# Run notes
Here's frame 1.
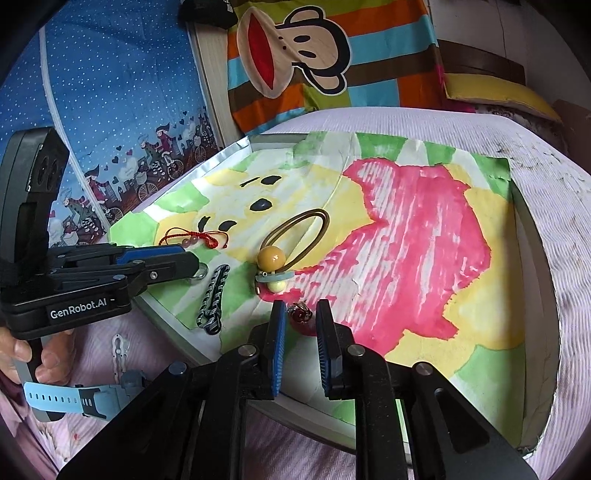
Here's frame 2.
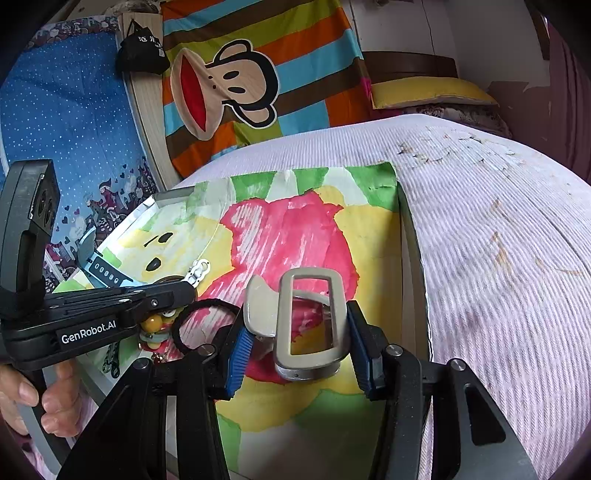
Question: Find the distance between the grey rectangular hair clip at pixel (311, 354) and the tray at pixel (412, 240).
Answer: Roughly 10.1 cm.

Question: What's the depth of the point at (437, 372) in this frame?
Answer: Roughly 6.4 cm.

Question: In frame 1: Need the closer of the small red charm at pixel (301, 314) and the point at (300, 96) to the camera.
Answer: The small red charm at pixel (301, 314).

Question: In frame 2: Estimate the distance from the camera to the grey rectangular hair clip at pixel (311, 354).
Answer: Roughly 8.6 cm.

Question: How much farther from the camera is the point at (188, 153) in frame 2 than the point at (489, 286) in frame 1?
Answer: 105.4 cm.

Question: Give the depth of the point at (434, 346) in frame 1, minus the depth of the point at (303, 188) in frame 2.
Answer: -11.9 cm.

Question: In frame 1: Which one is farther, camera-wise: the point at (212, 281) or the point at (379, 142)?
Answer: The point at (379, 142).

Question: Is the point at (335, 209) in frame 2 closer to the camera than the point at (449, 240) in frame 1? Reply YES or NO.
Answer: NO.

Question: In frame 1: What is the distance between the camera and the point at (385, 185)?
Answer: Roughly 20.4 cm.

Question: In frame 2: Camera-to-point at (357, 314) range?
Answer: Roughly 10.1 cm.

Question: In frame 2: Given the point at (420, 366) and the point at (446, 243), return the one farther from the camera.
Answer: The point at (446, 243).

